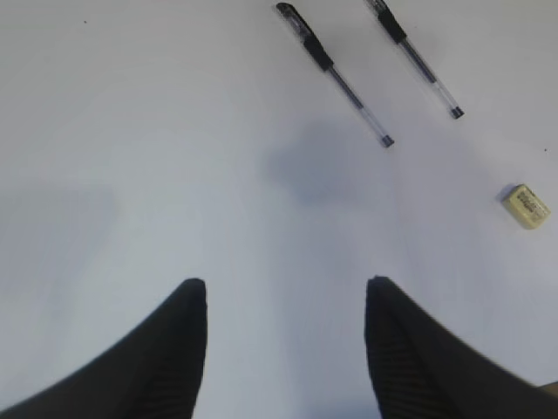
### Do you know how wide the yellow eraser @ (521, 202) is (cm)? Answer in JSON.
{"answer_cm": 2.4}

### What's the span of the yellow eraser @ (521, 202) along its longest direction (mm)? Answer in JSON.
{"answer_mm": 35}

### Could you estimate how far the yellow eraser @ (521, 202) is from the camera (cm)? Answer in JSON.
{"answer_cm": 35.6}

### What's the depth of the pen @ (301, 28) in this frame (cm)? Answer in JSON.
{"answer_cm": 36.3}

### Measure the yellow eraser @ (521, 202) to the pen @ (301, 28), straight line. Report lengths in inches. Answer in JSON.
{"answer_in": 9.2}

